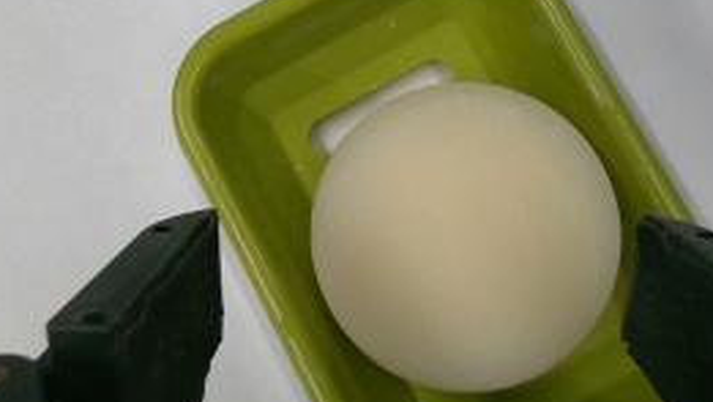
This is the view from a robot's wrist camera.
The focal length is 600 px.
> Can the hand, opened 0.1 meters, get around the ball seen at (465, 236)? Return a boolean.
true
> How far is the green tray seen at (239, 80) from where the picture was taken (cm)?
about 14.8 centimeters
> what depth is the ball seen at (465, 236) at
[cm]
about 12.0 centimeters
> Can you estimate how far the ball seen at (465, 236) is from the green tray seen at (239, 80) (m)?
about 0.070 meters
